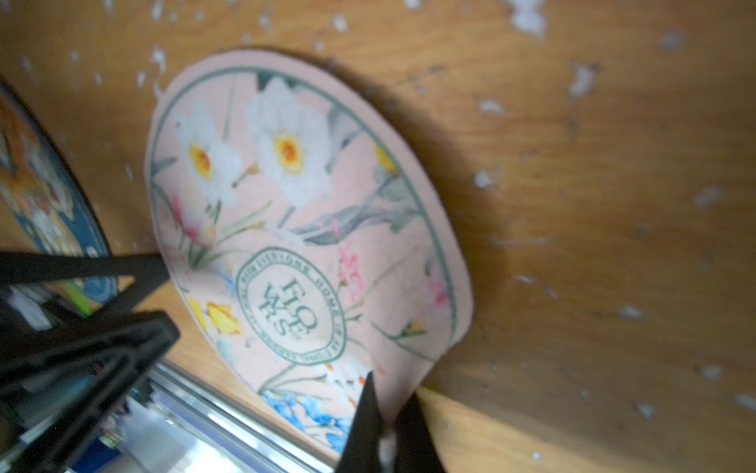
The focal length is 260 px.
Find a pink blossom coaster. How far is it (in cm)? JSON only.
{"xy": [311, 250], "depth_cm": 8.7}
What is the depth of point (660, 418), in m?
0.064
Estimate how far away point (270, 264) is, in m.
0.100
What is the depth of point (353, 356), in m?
0.099
